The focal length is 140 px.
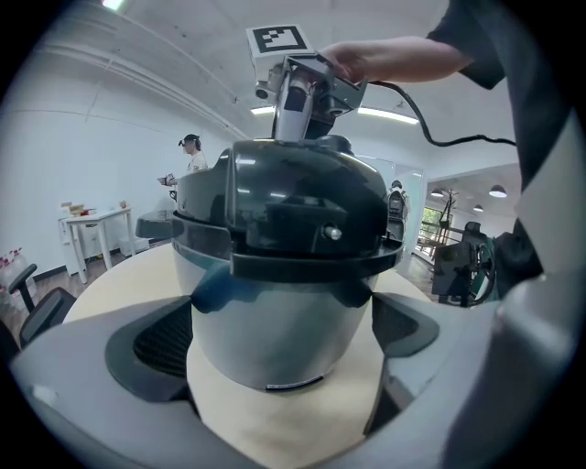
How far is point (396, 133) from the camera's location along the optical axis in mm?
2737

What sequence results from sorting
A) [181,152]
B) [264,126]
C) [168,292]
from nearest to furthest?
[168,292] → [181,152] → [264,126]

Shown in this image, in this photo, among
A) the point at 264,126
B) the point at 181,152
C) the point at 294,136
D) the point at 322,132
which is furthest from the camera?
the point at 264,126

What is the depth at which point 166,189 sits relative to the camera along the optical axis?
212.1cm

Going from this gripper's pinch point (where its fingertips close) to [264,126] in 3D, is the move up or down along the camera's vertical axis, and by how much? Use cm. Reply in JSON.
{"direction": "up", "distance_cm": 330.4}

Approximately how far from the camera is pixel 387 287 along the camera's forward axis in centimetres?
36.4

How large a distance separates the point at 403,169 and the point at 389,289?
429.4cm

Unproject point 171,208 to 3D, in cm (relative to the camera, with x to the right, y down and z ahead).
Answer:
(-248.8, -50.5, 232.2)

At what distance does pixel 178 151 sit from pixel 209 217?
3.559m

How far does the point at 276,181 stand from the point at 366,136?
4.441 m

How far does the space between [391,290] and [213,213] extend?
1.573 ft

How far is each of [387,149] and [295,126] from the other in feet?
14.539

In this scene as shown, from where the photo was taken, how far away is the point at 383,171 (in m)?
3.167

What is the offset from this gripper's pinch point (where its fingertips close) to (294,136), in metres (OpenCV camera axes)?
(-0.005, -0.149, 0.011)

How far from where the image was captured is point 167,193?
85.11 inches

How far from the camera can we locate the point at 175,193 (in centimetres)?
210.8

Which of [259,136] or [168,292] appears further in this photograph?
[259,136]

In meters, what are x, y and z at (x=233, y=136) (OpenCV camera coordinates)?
(-1.825, -3.004, 3.631)

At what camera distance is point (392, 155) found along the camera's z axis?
2.976 metres

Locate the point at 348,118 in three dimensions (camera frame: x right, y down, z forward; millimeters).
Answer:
(1566, -3135, 2991)

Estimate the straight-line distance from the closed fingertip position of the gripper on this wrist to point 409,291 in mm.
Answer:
452

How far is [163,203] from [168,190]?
0.988 feet

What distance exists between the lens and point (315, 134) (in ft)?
0.593

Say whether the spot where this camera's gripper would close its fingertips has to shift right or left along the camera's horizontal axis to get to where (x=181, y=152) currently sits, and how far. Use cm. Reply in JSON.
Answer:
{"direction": "left", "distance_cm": 236.0}

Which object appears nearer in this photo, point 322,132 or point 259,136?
point 322,132

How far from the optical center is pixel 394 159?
9.825 feet

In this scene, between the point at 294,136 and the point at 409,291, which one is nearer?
the point at 294,136
